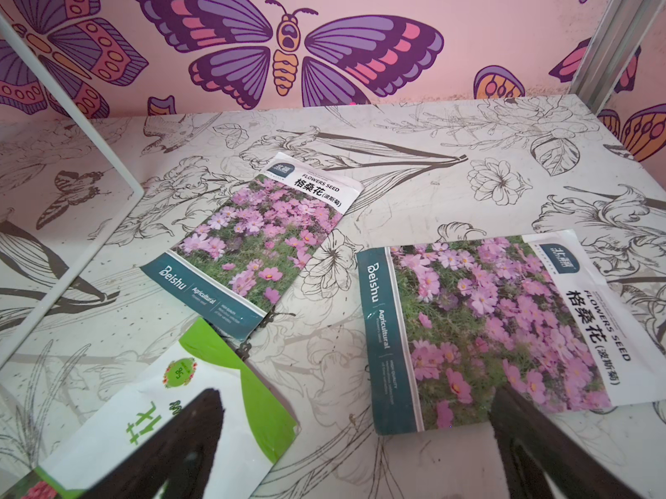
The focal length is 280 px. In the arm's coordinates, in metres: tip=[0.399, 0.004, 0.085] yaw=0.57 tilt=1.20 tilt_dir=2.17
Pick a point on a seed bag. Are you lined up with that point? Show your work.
Seed bag: pixel (483, 314)
Going straight down, the gripper lands at: (366, 448)
Offset right in the image ≈ 0.079 m
Offset up in the image ≈ 0.068 m
Image right, in the arm's axes = (cos(yaw), sin(yaw)) = (cos(0.57), sin(0.57)) = (0.842, 0.540)
Image up, in the arm's axes = (-sin(yaw), cos(yaw)) = (-0.540, 0.842)
Move = offset right × image right + offset up × image up = 0.079 × (0.842, 0.540) + 0.068 × (-0.540, 0.842) = (0.030, 0.100) m
Target = tip + move = (0.399, 0.004) + (0.030, 0.100) = (0.429, 0.104) m
Distance to move = √(0.030² + 0.100²) = 0.104 m
Lined up (within 0.02 m)? 0.104 ≥ 0.02, so no
